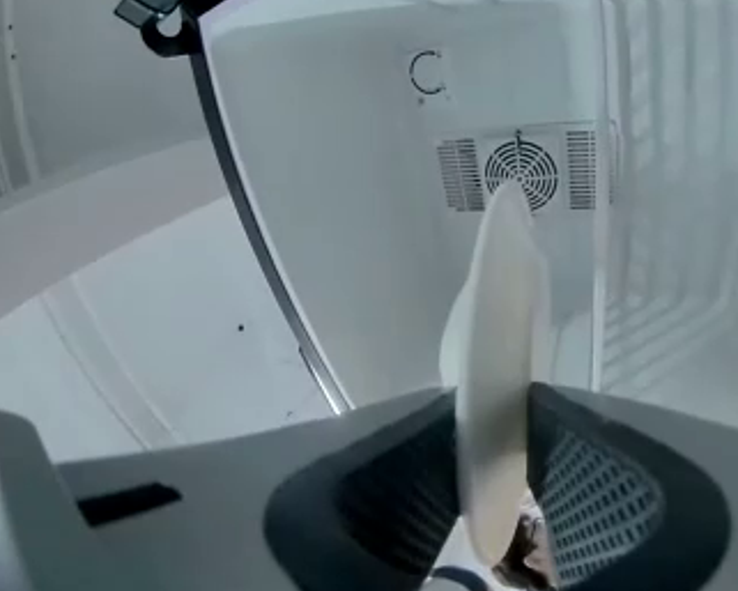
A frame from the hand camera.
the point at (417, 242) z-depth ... 40.6 cm
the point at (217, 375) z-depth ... 277.1 cm
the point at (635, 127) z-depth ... 22.3 cm
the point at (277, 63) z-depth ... 23.0 cm
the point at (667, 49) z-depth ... 16.5 cm
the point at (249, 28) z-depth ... 19.6 cm
